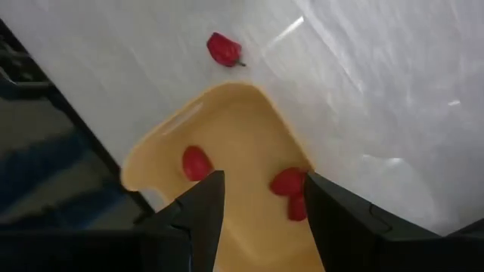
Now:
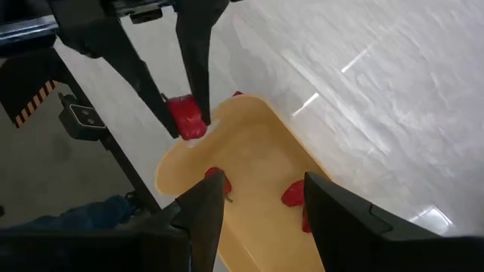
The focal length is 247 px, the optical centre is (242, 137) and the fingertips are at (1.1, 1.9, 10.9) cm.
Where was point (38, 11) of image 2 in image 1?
out of view
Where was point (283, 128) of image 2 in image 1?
[270, 110]
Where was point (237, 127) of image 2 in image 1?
[221, 104]
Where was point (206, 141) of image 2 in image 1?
[185, 122]
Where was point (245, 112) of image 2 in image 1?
[231, 95]
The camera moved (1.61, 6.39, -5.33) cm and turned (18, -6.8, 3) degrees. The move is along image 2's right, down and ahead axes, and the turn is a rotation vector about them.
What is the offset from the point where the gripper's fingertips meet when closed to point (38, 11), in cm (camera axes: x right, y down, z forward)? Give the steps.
Same point in image 1: out of view, so can't triangulate
Depth ≈ 12.1 cm
Right of the camera = (x − centre x) × depth ÷ focal length = (38 − 242) × 12.1 ÷ 247 = -10.0 cm
Down from the camera = (y − centre y) × depth ÷ focal length = (11 − 137) × 12.1 ÷ 247 = -6.2 cm
Offset = (right, down, depth) − fingertips = (-10.0, -6.2, 12.1) − (1.1, 1.9, 10.9) = (-11.1, -8.1, 1.2) cm
Between the fingers? no
